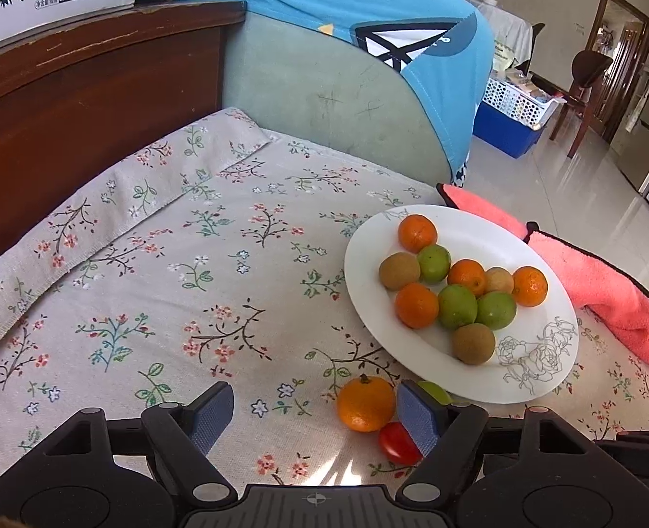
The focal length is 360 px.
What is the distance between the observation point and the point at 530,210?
1.191 metres

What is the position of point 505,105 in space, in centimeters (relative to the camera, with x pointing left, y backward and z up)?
(-86.4, -145.5, 78.0)

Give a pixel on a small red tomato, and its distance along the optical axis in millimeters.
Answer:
[398,443], 167 millimeters

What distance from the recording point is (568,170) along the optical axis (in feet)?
5.719

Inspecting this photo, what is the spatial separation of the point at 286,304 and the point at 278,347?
0.114 feet

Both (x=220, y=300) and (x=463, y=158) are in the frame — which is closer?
(x=220, y=300)

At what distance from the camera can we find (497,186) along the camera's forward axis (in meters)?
1.274

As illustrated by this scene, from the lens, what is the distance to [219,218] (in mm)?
303

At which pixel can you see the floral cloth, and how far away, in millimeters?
(149,266), 247 millimeters

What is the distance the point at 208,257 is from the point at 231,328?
2.70 inches

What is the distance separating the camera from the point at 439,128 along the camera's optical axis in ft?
1.240

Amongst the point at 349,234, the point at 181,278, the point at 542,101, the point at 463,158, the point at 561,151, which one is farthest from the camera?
the point at 561,151

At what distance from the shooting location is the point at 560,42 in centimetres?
252.2

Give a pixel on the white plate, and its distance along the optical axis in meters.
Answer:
[476, 231], 0.328 meters

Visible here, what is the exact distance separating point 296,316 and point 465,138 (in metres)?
0.304

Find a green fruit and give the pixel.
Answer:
(436, 392)

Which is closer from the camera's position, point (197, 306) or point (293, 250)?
point (197, 306)

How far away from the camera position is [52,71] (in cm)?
16.9

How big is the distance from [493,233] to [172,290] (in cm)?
29.0

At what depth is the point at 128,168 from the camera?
278mm

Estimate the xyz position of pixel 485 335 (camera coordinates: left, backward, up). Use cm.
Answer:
(-10.6, -21.5, -4.5)
